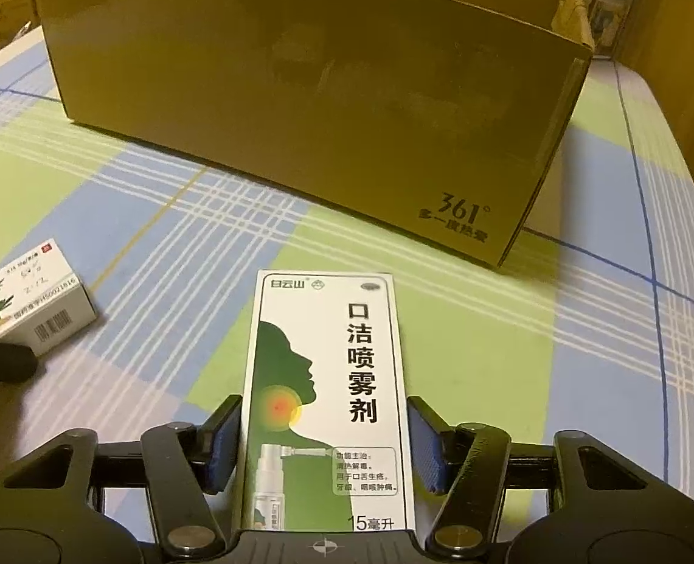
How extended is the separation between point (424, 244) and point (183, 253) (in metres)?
0.136

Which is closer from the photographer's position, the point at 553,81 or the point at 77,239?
the point at 553,81

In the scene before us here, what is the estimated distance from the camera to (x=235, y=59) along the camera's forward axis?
0.709 feet

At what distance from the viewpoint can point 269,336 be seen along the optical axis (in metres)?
0.140

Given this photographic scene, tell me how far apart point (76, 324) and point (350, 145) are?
166 mm

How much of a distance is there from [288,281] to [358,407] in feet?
0.165

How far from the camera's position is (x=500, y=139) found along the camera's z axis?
194 mm

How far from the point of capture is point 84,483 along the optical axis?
0.208ft

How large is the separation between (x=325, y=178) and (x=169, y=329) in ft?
0.393

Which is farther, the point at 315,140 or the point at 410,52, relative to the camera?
the point at 315,140

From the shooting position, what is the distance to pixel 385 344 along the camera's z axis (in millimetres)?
141

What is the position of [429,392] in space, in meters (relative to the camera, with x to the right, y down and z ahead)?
(0.038, 0.050, 0.202)

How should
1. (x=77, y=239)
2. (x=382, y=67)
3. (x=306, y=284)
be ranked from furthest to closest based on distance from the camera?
(x=77, y=239) > (x=382, y=67) > (x=306, y=284)

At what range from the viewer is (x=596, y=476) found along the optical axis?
7.5 cm

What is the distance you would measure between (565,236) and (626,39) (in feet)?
1.635

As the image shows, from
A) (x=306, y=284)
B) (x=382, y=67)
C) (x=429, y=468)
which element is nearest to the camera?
(x=429, y=468)

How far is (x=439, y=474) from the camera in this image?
100mm

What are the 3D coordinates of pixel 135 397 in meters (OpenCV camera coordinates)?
(-0.094, 0.051, 0.183)

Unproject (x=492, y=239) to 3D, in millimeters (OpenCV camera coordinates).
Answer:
(79, -23, 238)

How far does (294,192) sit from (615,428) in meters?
0.229

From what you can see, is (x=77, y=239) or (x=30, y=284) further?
(x=77, y=239)

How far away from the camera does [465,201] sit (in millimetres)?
228

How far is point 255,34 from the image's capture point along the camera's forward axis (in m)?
0.200
